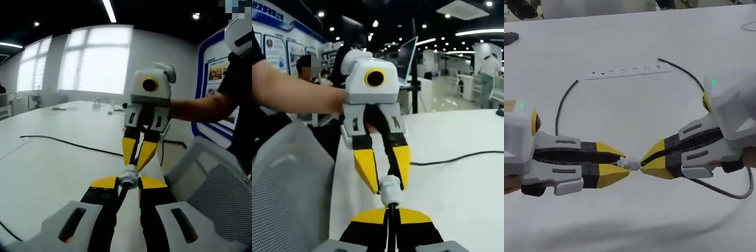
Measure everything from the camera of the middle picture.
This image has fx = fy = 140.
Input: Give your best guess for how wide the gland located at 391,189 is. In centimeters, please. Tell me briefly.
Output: Around 2 cm, I'd say.
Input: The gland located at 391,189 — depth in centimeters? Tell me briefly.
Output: Roughly 12 cm from the viewpoint.
